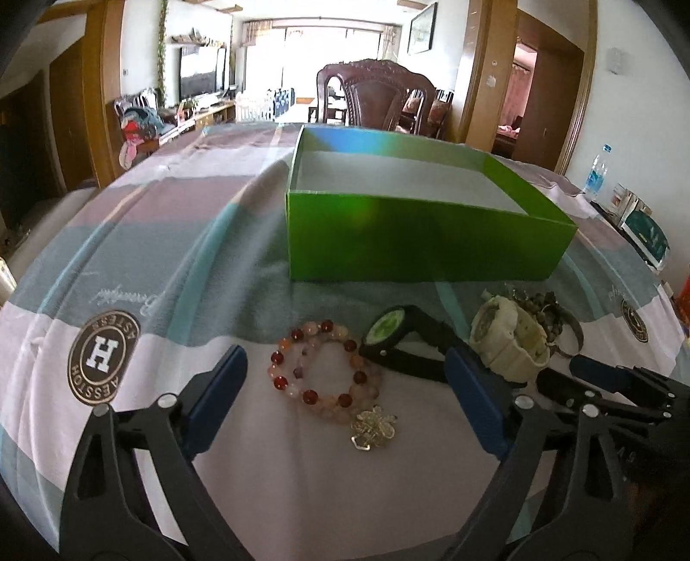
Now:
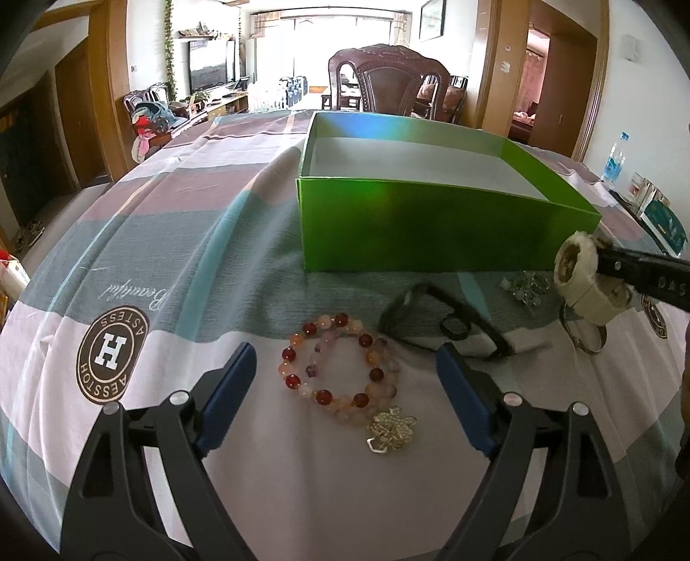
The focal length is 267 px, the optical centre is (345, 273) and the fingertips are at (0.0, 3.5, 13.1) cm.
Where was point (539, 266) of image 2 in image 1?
[517, 276]
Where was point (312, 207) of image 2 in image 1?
[298, 220]
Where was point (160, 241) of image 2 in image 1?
[150, 248]
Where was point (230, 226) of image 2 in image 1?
[219, 236]
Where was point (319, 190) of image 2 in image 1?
[307, 204]
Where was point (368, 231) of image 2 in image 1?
[353, 243]
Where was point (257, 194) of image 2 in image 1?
[244, 206]
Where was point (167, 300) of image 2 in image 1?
[158, 306]
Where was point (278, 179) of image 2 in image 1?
[264, 192]
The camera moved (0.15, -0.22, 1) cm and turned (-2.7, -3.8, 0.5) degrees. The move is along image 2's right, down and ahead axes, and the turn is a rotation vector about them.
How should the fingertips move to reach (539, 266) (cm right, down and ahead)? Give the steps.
Match in image 1: (517, 276)
Lens distortion: too large to triangulate
Depth by eye ≈ 20.0 cm
Right of the camera ≈ 18.1 cm
Down from the camera ≈ -0.7 cm
From the fingertips = (right, down, depth) − fingertips = (18.1, -0.7, 20.0) − (0.0, 3.5, 13.1) = (18.1, -4.2, 6.9) cm
Would the fingertips close on that exact spot? no
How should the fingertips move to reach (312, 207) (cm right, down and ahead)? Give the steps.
Match in image 1: (298, 220)
Lens distortion: small
With the camera's turn undone = (298, 220) rotated by (2.7, 3.8, -0.5) degrees = (315, 208)
Parallax in x = 315 − 312 = 3 px, too small to triangulate
Depth by eye ≈ 15.2 cm
Right of the camera ≈ -2.0 cm
Down from the camera ≈ -3.9 cm
From the fingertips = (right, down, depth) − fingertips = (-2.0, -3.9, 15.2) − (0.0, 3.5, 13.1) = (-2.0, -7.4, 2.1) cm
Would the fingertips close on that exact spot? no
